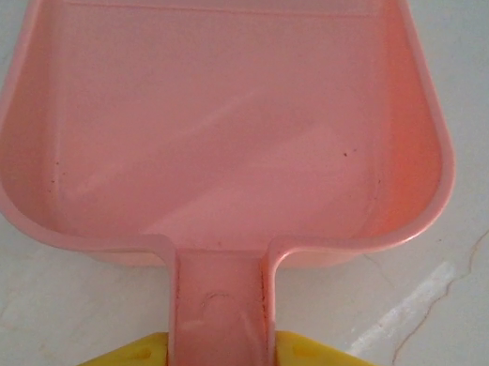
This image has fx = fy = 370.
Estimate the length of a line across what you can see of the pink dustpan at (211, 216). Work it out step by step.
True span ≈ 11.5 cm
Opposite edges: (6, 216), (437, 216)
Span in the image = 437 − 6 = 431 px
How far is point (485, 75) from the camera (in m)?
0.158
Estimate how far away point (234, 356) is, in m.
0.082
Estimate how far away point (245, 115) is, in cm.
14.6
